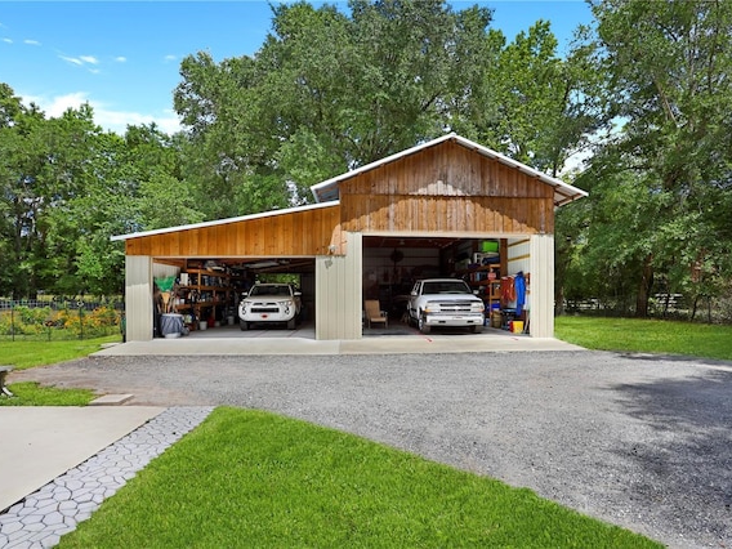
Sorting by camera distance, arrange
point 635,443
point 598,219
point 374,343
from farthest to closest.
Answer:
1. point 598,219
2. point 374,343
3. point 635,443

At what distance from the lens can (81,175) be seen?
34.3 metres

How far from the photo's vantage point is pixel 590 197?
23425 millimetres

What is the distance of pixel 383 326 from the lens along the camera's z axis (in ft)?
57.9

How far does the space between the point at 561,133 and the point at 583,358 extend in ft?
58.2

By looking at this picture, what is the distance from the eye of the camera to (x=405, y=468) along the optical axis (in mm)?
3865

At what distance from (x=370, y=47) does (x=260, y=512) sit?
23713 mm

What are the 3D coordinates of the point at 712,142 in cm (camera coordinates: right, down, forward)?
(1325, -506, 1871)

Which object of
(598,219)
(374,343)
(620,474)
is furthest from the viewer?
(598,219)

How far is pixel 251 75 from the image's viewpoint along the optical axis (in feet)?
91.8

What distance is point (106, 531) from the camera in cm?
290

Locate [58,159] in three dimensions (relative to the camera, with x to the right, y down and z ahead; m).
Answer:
(-20.74, -7.79, 33.71)

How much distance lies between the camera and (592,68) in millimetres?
24277

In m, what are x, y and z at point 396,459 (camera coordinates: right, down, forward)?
(0.25, 1.52, 4.07)

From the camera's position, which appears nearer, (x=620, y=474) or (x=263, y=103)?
(x=620, y=474)

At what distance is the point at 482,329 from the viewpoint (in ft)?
51.9

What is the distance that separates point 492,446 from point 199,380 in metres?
5.05

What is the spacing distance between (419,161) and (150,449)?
10980mm

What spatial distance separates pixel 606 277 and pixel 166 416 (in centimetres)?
2532

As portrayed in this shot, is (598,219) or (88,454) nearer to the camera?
(88,454)

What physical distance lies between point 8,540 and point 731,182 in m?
23.7

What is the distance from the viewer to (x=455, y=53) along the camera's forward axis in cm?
2452

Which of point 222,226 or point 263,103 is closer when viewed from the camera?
point 222,226
